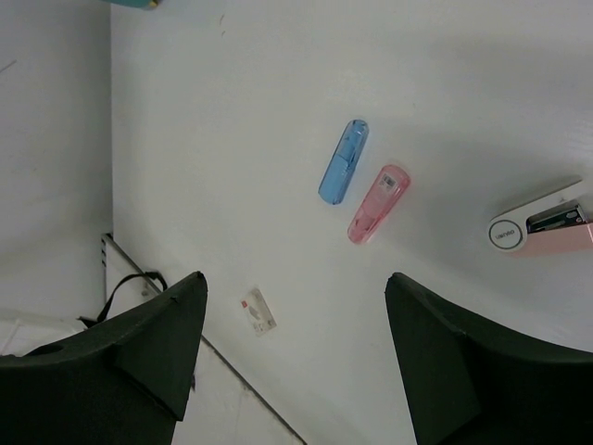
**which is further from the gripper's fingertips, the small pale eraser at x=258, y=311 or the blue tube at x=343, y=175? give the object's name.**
the small pale eraser

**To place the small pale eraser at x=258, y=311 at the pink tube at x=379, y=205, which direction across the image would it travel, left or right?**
right

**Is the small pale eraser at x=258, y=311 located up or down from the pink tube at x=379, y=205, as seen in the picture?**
down

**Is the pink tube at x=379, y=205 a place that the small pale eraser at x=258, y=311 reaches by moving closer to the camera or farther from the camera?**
closer

